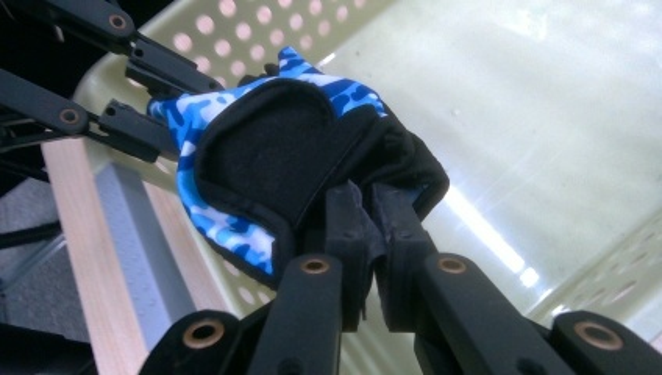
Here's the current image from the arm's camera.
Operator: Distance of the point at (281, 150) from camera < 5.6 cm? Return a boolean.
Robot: False
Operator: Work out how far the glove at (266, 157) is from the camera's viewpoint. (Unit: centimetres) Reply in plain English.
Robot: 9.8 cm, roughly.
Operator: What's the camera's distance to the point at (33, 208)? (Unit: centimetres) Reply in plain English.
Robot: About 126.7 cm.
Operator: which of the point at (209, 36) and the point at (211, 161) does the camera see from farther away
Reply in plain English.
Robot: The more distant is the point at (209, 36).
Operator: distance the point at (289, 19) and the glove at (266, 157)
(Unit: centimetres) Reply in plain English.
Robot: Looks like 13.7 cm.
